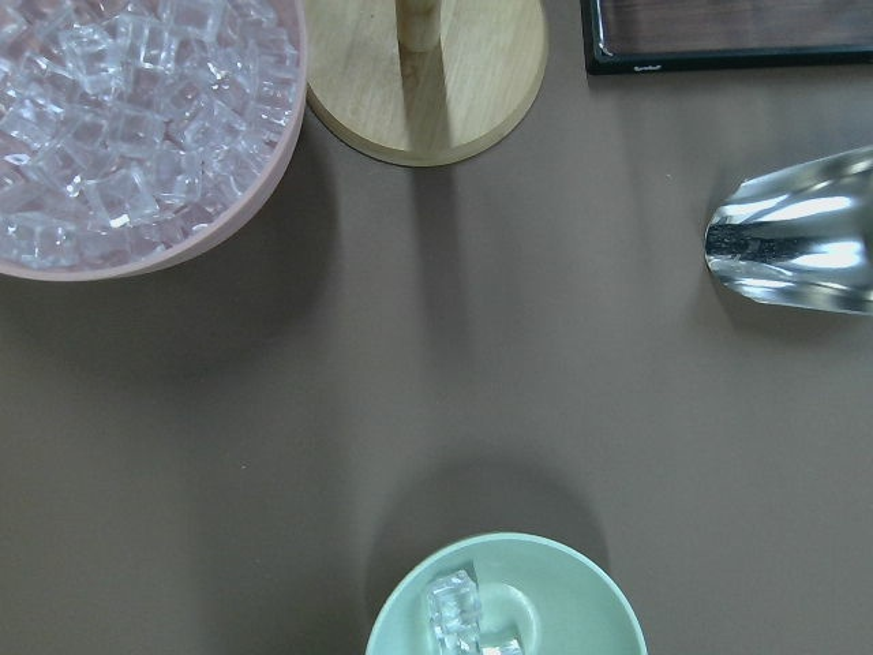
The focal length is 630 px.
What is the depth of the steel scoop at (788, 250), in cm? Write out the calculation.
True span ≈ 8.0 cm
Edges: (788, 167), (788, 306)
Apparent span = 306 - 167 = 139 px
Depth = focal length · true span / apparent span = 630 · 8.0 / 139 = 36.3 cm
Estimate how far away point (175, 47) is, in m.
0.316
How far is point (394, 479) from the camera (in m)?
0.358
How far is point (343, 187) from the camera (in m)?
0.369
